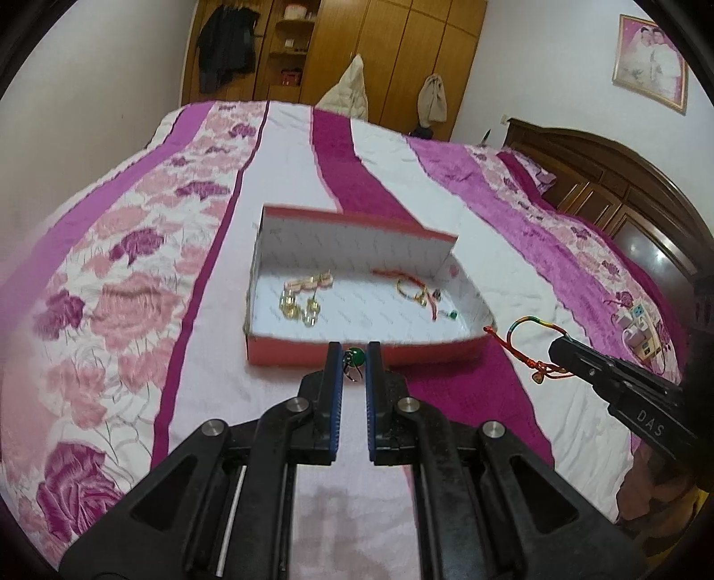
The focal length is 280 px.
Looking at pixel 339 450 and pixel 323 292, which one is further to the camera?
pixel 323 292

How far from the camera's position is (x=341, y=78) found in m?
1.96

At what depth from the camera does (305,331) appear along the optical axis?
282mm

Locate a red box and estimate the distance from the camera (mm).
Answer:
[285, 357], 231 mm

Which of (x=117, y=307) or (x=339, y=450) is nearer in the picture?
(x=339, y=450)

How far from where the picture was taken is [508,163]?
4.434 feet

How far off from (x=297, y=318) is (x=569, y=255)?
0.94 metres

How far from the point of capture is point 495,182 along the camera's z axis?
3.948ft

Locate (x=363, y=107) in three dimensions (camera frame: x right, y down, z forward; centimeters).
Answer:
(9.7, -161.5, 213.6)

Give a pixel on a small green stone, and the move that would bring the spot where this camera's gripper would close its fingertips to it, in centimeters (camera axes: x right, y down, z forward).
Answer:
(453,314), offset (13.8, 0.7, 22.5)

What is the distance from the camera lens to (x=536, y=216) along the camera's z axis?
1.00 meters

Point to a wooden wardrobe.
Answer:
[379,44]

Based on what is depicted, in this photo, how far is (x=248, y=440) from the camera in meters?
0.06

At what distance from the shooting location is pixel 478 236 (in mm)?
608

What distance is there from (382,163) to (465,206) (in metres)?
0.39

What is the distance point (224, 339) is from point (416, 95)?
9.130ft

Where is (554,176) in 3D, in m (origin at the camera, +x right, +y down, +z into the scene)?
(1.183, -0.635, 1.193)

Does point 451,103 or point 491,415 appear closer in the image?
point 491,415

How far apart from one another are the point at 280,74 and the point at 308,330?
9.696 feet

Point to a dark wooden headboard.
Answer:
[624,192]

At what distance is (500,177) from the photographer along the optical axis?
124.2 centimetres
